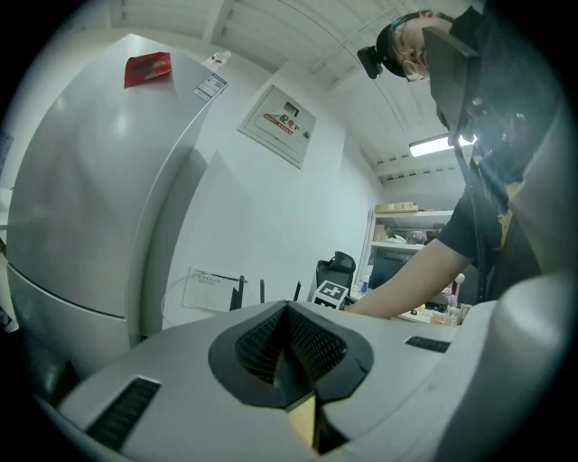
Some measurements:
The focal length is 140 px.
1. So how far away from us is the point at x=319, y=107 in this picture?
It's 37.9 in away.
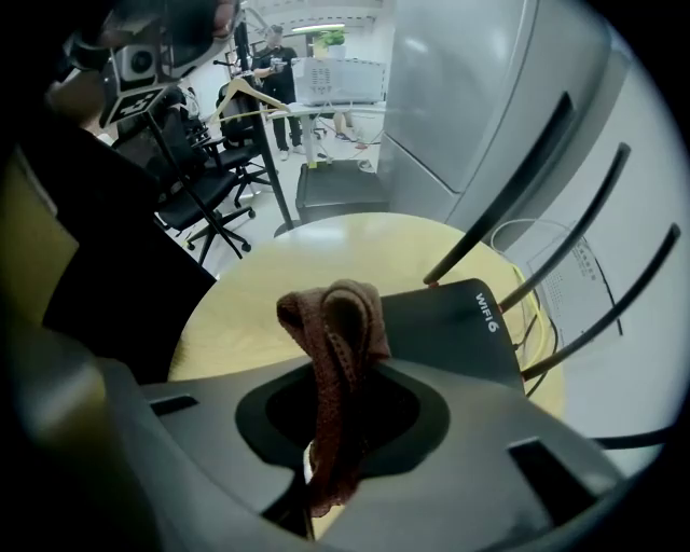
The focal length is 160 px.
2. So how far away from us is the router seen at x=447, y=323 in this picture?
It's 5.2 in away.
